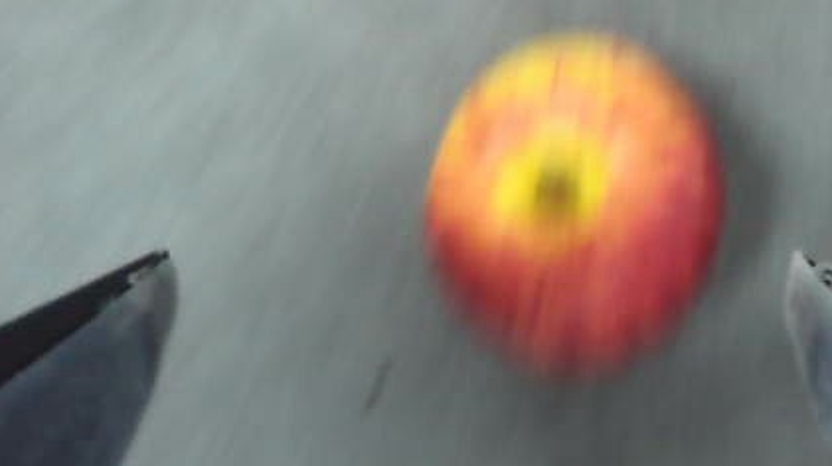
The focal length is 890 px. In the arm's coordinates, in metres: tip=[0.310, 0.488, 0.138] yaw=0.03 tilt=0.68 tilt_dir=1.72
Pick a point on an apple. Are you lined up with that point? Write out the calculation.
Apple: pixel (576, 178)
Where the gripper would land if lowered straight down: (525, 310)
Error right in the image ≈ 0.011 m
Error up in the image ≈ 0.027 m
Image right, in the arm's axes = (cos(yaw), sin(yaw)) = (cos(0.03), sin(0.03)) = (1.000, 0.030)
Image up, in the arm's axes = (-sin(yaw), cos(yaw)) = (-0.030, 1.000)
Move = error right · image right + error up · image up = 0.011 · (1.000, 0.030) + 0.027 · (-0.030, 1.000) = (0.010, 0.027) m
New position = tip + move = (0.310, 0.488) + (0.010, 0.027) = (0.320, 0.515) m
Distance to move = √(0.010² + 0.027²) = 0.029 m
Lined up (within 0.02 m)? 0.029 ≥ 0.02, so no
